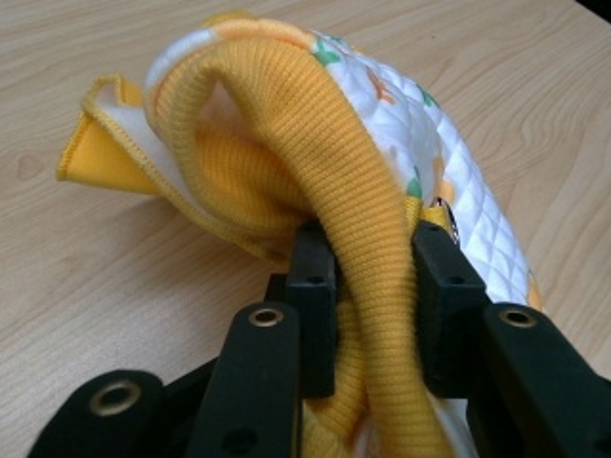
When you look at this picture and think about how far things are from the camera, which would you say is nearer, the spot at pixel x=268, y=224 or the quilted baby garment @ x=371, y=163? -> the quilted baby garment @ x=371, y=163
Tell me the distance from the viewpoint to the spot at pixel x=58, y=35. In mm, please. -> Estimated at 252 mm.
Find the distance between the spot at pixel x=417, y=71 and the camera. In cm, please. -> 27.3 cm.
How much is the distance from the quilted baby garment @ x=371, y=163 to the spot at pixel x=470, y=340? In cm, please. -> Looks like 4.0 cm.
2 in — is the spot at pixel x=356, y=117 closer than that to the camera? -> No
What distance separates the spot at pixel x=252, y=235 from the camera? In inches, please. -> Around 4.7 in.
